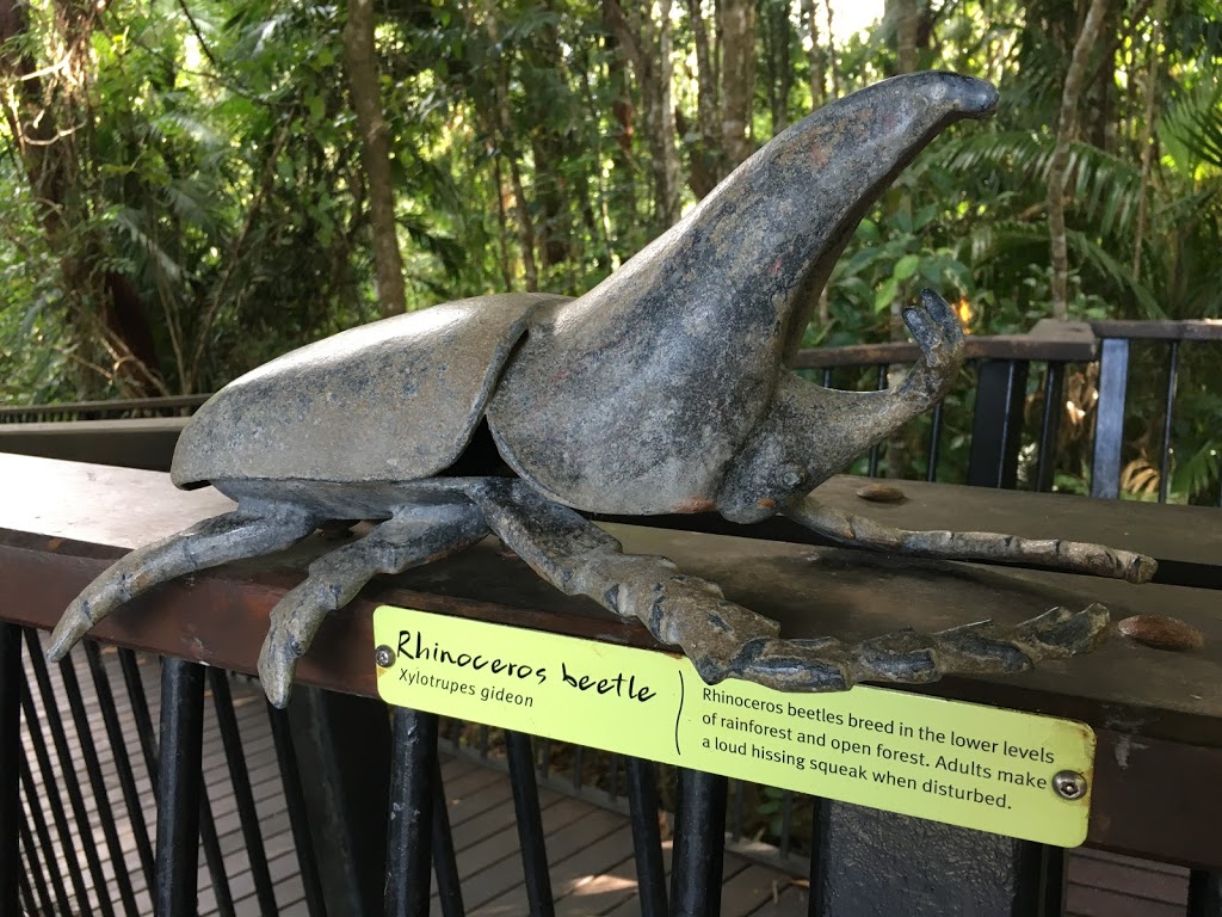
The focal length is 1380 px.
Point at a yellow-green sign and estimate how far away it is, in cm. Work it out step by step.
Pixel: (751, 724)
Edge pixels: (378, 646), (1087, 793)
Size in pixels = sqrt((1087 - 378)^2 + (793 - 646)^2) = 724 px
Real size: about 30.0 cm
Distance = focal length * real size / size in pixels = 1380 * 30.0 / 724 = 57.2 cm
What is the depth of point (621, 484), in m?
0.634
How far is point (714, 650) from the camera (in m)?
0.550
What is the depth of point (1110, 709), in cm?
52.4
